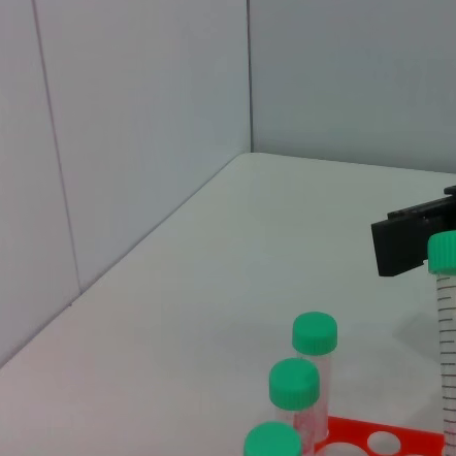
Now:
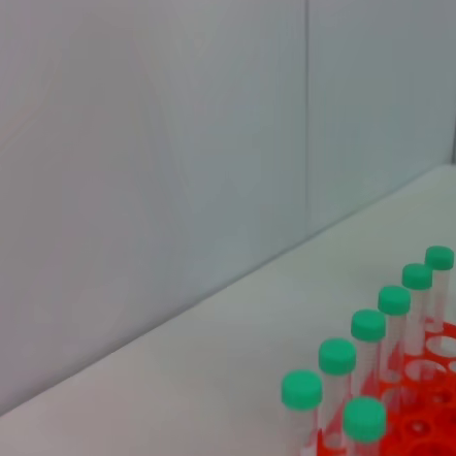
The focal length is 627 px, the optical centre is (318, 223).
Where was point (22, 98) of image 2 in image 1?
out of view
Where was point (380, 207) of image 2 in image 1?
[177, 223]
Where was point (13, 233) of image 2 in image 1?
out of view
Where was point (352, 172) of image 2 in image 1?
[132, 185]
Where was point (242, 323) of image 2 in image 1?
out of view
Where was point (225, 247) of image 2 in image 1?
out of view
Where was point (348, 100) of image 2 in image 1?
[110, 85]
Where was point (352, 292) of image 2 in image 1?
[165, 368]
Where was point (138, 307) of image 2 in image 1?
out of view
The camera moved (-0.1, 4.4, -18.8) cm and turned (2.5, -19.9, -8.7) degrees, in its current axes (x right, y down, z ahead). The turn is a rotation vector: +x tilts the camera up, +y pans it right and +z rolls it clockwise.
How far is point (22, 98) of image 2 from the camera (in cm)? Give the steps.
Match in image 1: out of view, so can't triangulate
Estimated depth: about 41.3 cm
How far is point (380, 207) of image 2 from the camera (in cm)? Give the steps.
Match in image 1: (177, 223)
Lens distortion: small
Corrected for the turn = (177, 223) rotated by (-2.5, 19.9, 8.7) degrees = (396, 246)
Shift in y = 246 - 207 = 39 px
Pixels from centre = 246 - 223 = 23 px
Depth = (focal length * move down - pixels from centre * move ahead) / shift = (627 * 4.4 - 23 * (-18.8)) / 39 = (2758.8 - (-432.4)) / 39 = 3191.2 / 39 = 81.8 cm
